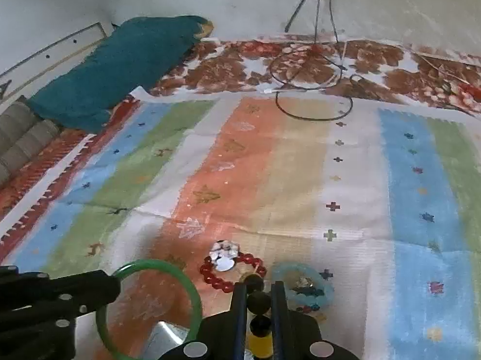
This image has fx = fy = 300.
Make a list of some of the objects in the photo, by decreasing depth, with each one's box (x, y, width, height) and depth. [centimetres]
teal pillow: [26, 16, 181, 117]; 75.8 cm
red bead bracelet: [199, 252, 68, 41]; 35.7 cm

